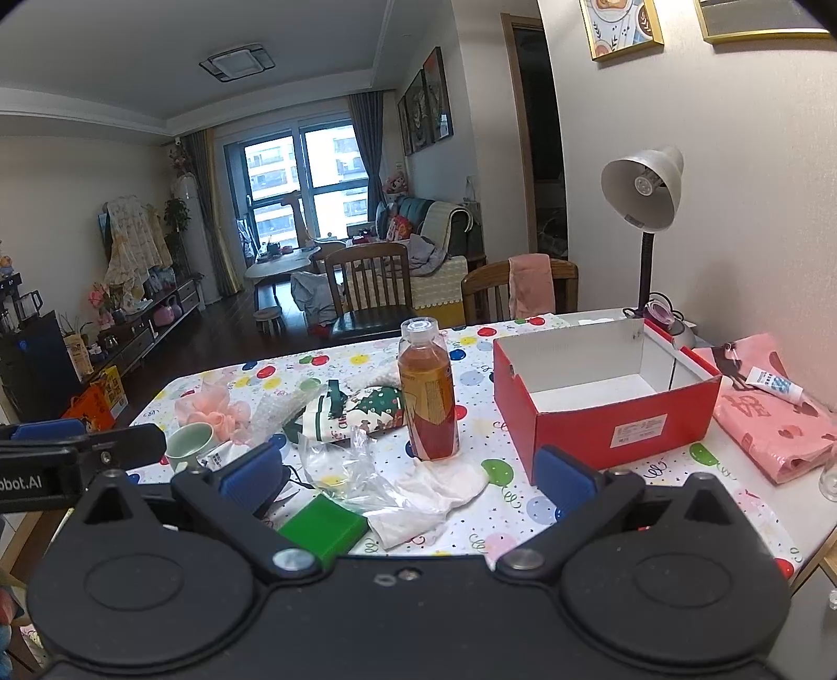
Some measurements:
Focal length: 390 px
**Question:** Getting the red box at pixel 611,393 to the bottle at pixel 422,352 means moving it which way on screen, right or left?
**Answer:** left

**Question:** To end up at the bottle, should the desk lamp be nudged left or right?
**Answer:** left

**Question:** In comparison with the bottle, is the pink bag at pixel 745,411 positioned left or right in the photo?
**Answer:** right

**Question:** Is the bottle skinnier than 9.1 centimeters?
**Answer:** yes

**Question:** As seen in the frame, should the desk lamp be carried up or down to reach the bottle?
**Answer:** down

